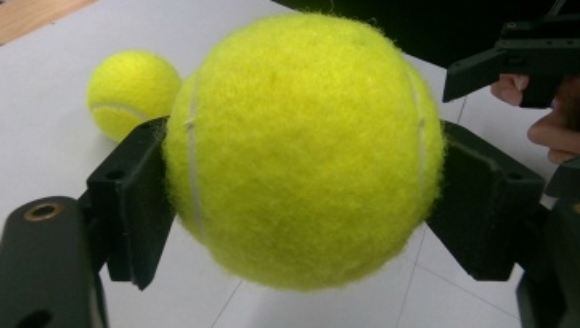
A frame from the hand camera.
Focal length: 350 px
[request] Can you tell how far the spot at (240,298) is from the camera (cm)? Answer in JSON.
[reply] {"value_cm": 20.1}
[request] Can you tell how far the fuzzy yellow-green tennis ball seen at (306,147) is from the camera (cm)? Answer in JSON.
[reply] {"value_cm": 7.2}
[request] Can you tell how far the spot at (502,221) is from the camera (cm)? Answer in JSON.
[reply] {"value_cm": 7.8}
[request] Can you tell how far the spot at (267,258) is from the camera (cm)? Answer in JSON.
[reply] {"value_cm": 8.1}
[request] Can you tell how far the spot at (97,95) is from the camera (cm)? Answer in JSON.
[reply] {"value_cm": 21.6}
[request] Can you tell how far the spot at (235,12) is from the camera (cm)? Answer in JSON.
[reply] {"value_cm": 41.2}
